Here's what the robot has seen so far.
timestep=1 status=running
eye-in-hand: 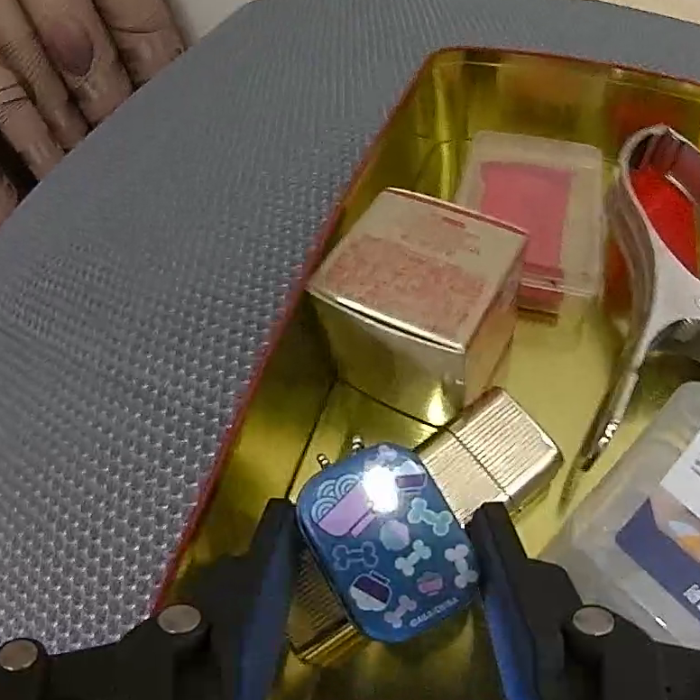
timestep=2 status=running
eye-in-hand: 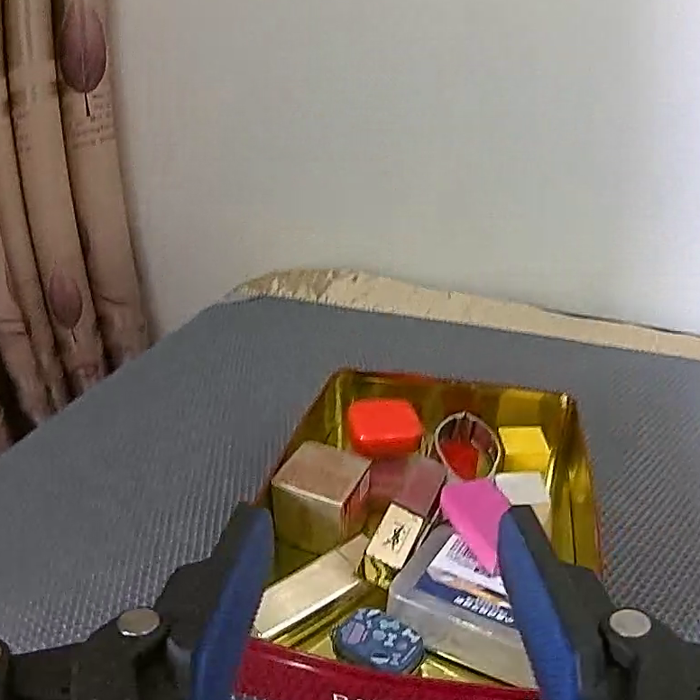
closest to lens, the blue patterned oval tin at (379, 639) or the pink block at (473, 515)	The blue patterned oval tin.
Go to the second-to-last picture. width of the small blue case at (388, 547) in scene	3 centimetres.
